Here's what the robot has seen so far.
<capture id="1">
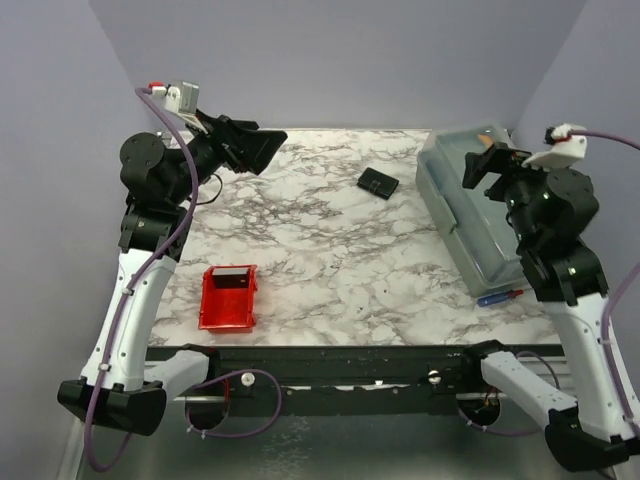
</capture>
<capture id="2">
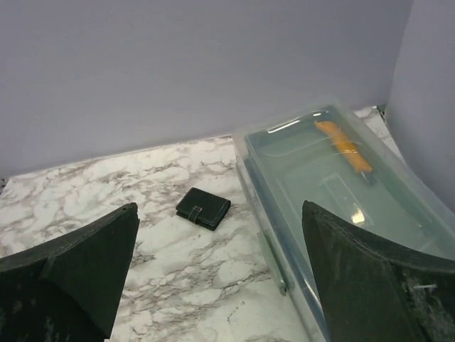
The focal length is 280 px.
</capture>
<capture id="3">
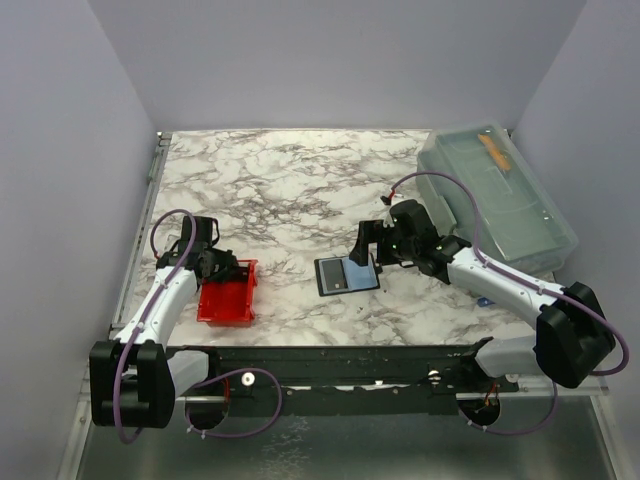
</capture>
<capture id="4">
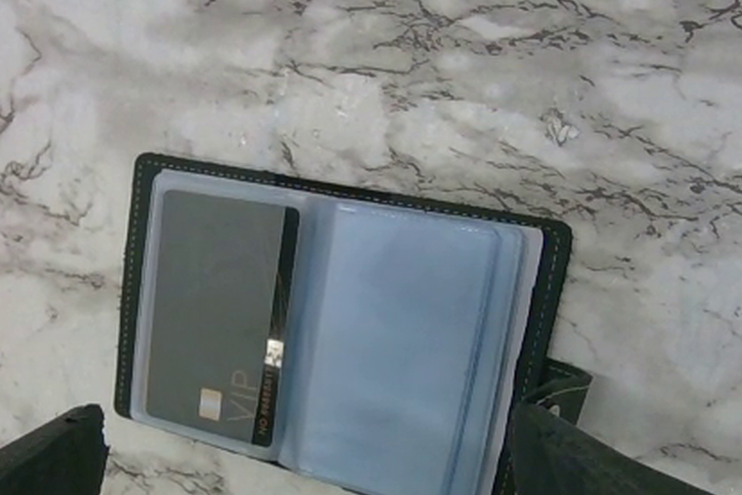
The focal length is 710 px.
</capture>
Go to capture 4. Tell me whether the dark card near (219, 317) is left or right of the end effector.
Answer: left
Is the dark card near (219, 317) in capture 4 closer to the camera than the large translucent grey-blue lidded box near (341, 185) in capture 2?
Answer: yep
